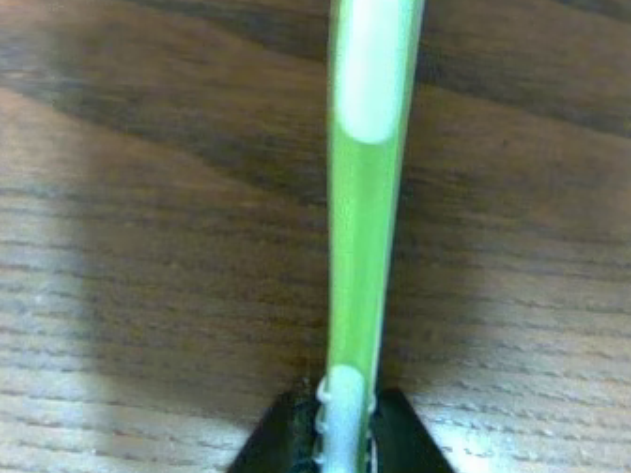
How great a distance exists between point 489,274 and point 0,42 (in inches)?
3.02

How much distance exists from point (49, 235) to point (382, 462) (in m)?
0.06

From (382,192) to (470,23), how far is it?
0.085 feet

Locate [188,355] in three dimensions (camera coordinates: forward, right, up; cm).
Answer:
(9.6, -2.0, -1.8)

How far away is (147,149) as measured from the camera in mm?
86

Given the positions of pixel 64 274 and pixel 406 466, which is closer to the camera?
pixel 406 466

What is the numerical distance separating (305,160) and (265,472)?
0.135 ft

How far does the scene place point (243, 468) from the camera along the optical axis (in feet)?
0.23

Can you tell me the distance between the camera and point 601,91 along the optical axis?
0.275ft

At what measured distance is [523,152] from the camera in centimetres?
8.6

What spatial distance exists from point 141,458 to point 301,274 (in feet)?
0.13

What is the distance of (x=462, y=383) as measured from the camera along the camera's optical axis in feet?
0.32

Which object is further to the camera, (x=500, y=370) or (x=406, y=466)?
(x=500, y=370)

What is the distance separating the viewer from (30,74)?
83mm

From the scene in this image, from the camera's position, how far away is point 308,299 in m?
0.09

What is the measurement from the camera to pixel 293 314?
0.307 feet

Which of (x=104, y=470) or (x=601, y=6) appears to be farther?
(x=104, y=470)

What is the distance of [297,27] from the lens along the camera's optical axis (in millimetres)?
81

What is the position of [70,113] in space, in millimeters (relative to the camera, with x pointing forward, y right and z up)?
(85, -34, 17)

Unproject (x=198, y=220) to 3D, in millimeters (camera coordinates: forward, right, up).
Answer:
(89, -17, 2)
